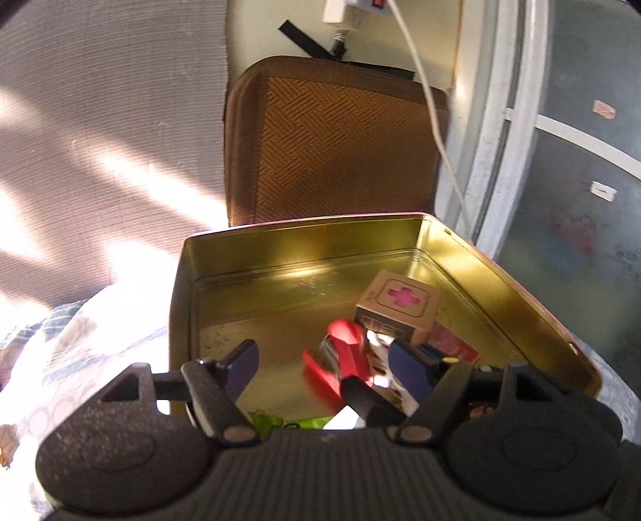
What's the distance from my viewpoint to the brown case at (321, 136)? 0.321m
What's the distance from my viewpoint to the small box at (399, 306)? 0.243m
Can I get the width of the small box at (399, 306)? 0.064m
